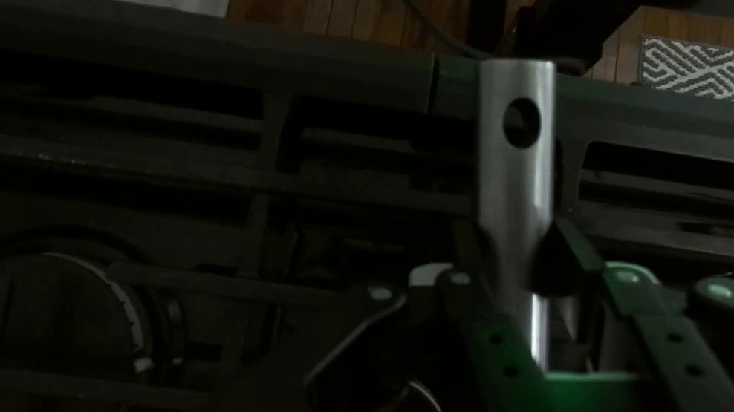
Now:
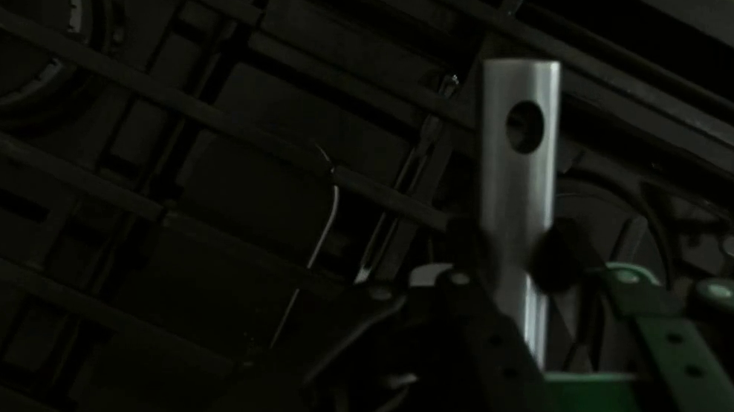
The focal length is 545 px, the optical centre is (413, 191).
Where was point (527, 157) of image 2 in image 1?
moved
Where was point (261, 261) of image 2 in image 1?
out of view
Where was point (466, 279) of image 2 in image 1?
on the gripper
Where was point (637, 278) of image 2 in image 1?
on the gripper
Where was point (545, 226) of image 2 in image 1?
on the gripper
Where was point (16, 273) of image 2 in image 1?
out of view
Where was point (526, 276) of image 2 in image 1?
moved
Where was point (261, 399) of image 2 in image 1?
on the gripper
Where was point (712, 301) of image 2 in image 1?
on the gripper
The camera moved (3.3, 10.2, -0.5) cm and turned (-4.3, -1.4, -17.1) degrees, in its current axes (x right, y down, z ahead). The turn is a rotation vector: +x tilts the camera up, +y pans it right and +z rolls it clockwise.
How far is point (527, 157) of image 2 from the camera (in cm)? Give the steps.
Same point in image 1: it moved, so can't triangulate
Estimated depth ≈ 16.2 cm
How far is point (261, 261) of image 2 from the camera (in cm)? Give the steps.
Same point in image 1: out of view, so can't triangulate
Estimated depth ≈ 24.8 cm
